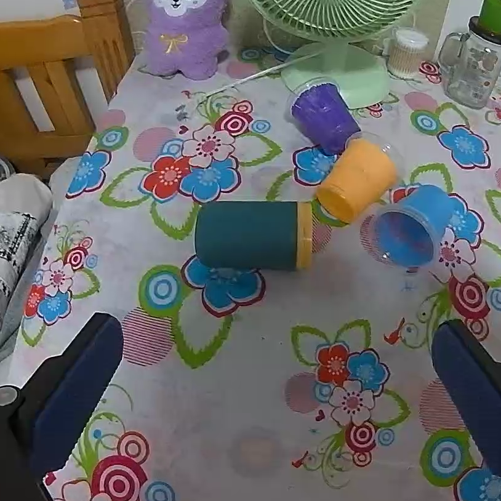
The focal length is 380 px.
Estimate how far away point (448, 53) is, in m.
0.56
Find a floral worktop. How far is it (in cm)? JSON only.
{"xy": [260, 401], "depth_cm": 30.3}
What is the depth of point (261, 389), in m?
0.31
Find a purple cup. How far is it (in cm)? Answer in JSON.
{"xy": [324, 112], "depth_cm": 44.9}
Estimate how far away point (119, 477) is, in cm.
25.0
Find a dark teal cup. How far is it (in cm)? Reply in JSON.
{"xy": [250, 235], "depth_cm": 34.8}
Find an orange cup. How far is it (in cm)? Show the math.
Pixel: (358, 180)
Opposite edges: (326, 210), (383, 150)
Size in pixels = √((383 − 326)² + (210 − 150)²) = 83 px
True size ≈ 9.0 cm
Distance = focal length × true size / size in pixels = 380 × 9.0 / 83 = 41.2 cm
